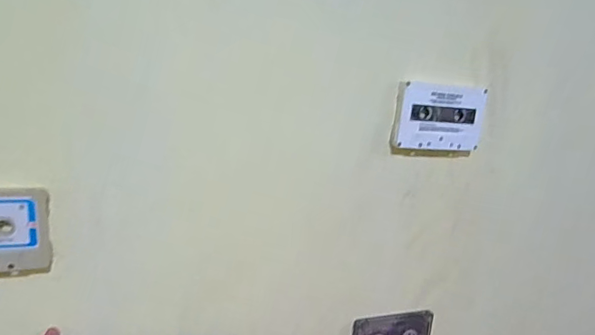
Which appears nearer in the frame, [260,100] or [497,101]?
[260,100]

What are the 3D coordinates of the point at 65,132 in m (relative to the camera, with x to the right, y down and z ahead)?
(-0.182, -0.027, 0.343)

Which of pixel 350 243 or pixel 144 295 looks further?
pixel 350 243

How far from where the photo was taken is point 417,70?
439mm

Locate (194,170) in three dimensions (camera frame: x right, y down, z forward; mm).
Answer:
(-91, 3, 391)

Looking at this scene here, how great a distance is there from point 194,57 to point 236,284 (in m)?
0.21

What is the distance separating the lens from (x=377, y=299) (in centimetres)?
49.3

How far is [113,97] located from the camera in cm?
34.9

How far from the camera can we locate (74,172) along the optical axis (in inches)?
13.80

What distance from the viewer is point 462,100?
1.501ft

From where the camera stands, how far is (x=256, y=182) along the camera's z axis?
416 millimetres

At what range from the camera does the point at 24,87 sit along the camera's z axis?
33.2 cm

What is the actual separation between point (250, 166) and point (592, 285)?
0.56m

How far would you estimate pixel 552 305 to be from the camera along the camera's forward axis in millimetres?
618

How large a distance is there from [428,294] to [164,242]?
1.027 ft

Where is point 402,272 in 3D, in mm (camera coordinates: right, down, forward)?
(117, 117, 498)

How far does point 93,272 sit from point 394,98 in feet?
1.04

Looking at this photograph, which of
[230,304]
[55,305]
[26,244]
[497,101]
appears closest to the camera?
[26,244]

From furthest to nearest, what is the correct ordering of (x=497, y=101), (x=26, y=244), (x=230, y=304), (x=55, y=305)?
(x=497, y=101) → (x=230, y=304) → (x=55, y=305) → (x=26, y=244)

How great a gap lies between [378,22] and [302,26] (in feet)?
0.24

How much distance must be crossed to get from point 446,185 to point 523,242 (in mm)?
181

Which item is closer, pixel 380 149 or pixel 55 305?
pixel 55 305

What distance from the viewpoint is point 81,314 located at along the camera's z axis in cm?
37.8
